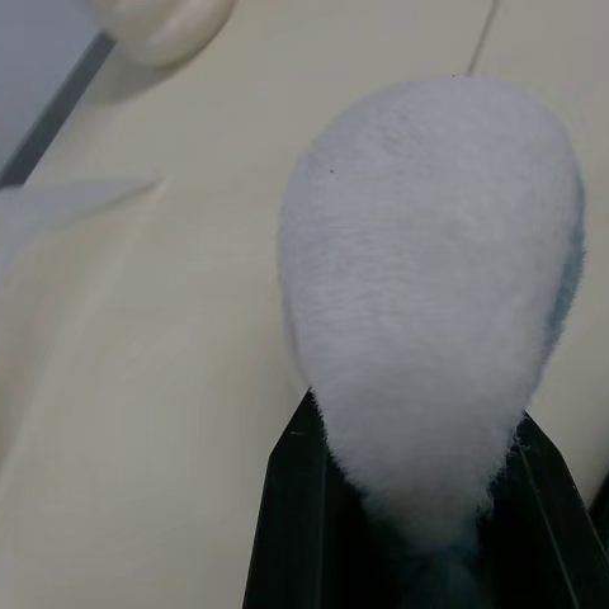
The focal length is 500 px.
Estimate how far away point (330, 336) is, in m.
0.06
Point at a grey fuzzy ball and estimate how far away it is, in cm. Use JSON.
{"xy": [432, 291], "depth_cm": 5.7}
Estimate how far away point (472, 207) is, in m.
0.06
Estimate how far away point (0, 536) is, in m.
0.22
